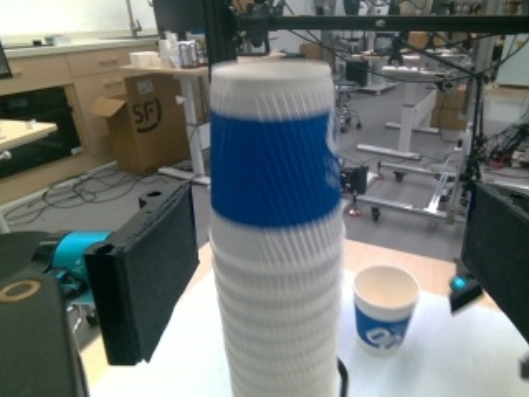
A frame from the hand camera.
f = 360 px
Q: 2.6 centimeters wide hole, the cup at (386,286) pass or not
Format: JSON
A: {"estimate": false}
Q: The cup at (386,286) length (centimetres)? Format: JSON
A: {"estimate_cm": 10.6}
